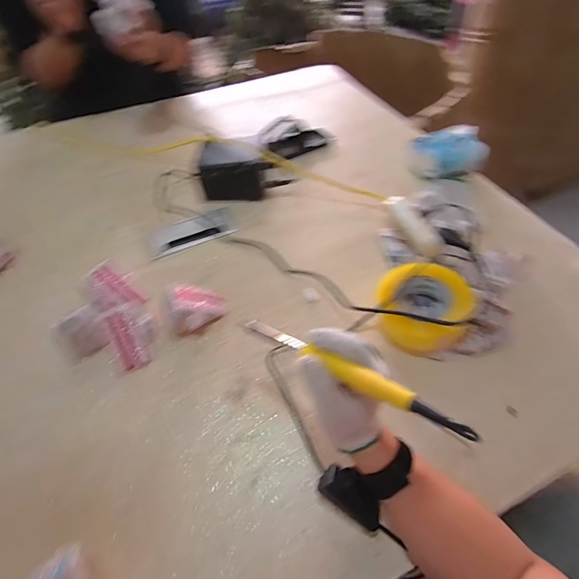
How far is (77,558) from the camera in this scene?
1.031 feet

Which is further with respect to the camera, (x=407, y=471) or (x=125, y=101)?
(x=125, y=101)

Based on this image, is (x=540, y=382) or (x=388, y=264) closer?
(x=540, y=382)

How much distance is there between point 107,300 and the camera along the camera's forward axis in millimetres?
534

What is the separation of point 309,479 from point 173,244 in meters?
0.459

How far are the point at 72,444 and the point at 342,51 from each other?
1788mm

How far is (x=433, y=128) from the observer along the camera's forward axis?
1.142m

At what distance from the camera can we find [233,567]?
363 mm

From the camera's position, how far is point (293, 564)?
0.362m

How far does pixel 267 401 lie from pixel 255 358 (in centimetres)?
6.6

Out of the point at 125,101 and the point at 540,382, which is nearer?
the point at 540,382

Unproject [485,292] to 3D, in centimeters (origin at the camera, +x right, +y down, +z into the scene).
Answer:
(29.4, 0.5, 51.5)

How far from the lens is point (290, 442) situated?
17.29 inches

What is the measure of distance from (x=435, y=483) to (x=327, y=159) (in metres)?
0.733

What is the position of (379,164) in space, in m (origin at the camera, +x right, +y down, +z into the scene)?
(0.212, -0.294, 0.810)

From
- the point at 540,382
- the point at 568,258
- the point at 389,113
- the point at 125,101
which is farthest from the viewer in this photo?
the point at 125,101

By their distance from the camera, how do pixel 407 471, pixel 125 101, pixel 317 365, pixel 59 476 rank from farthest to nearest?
pixel 125 101 → pixel 59 476 → pixel 407 471 → pixel 317 365

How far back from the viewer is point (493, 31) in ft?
5.360

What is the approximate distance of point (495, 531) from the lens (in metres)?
0.338

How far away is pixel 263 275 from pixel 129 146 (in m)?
0.501

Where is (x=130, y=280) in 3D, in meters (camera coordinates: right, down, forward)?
(-0.265, -0.016, 0.575)

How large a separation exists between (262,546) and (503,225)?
648 mm

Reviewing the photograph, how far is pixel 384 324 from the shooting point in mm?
506
